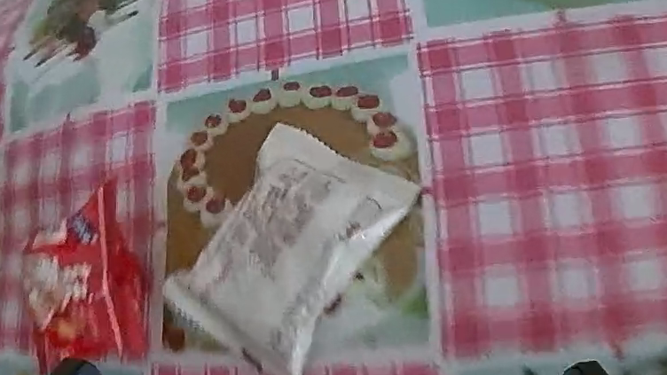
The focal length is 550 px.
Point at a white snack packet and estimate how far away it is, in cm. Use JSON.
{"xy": [317, 212], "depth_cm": 19.1}
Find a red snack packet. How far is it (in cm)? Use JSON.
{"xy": [82, 276], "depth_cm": 20.0}
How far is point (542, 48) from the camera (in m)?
0.19
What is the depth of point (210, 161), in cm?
23.3
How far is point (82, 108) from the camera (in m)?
0.26
